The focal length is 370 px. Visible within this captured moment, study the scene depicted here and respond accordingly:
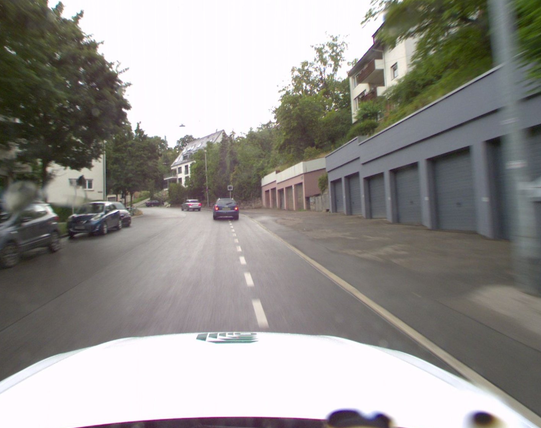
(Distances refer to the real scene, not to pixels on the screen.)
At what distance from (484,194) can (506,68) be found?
649 centimetres

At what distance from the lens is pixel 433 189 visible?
14.1 metres

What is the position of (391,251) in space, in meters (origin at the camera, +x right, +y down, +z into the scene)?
(2.76, 0.85, 9.25)

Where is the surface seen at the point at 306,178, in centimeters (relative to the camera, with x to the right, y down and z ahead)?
(285, -309, 3270)

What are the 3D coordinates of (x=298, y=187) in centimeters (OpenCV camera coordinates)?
(229, -249, 3504)

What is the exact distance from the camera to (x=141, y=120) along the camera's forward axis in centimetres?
4484

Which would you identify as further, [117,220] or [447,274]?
[117,220]

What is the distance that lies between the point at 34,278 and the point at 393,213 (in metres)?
14.2

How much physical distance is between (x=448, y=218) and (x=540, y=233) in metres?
8.27

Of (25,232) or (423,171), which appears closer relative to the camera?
(25,232)

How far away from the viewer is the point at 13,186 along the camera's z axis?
18890 millimetres

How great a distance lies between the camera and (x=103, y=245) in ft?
38.6

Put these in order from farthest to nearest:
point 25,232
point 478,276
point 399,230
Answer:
point 399,230 > point 25,232 > point 478,276

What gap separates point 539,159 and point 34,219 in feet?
43.5

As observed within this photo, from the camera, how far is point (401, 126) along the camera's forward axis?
15.4m

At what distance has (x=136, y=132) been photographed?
44857mm

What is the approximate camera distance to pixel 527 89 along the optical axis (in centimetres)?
832

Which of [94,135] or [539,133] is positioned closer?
[539,133]

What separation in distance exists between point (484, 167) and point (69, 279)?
1098 centimetres

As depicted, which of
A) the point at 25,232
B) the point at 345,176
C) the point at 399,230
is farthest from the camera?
the point at 345,176

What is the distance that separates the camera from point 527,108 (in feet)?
31.5

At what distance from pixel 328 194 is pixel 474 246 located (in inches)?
677

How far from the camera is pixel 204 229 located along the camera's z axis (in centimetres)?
1631
